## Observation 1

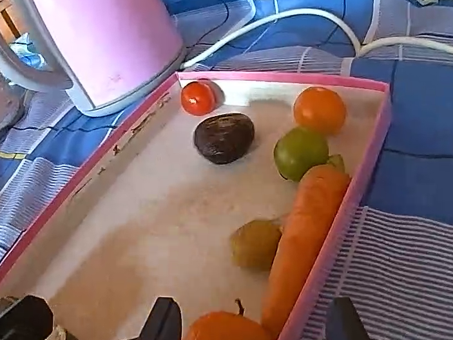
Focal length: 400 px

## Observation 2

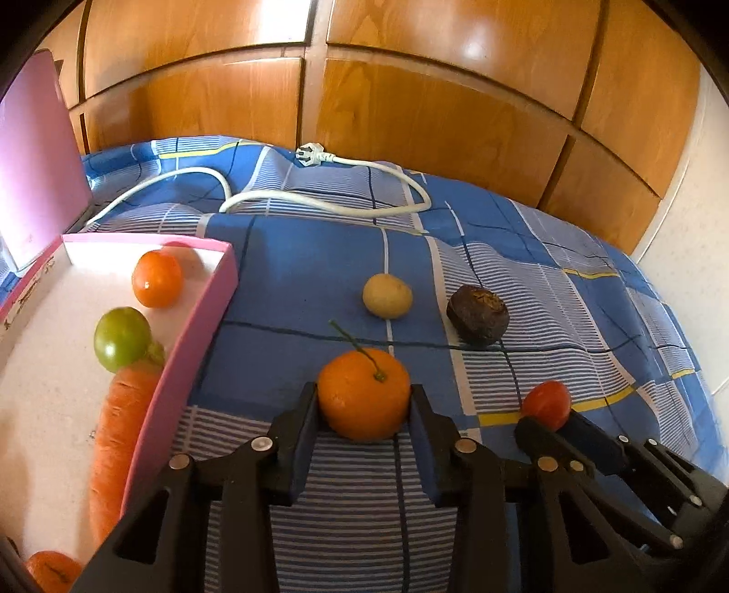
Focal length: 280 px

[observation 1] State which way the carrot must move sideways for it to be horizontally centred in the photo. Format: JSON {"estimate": "left"}
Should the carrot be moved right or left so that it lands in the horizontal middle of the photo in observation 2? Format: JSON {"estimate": "right"}
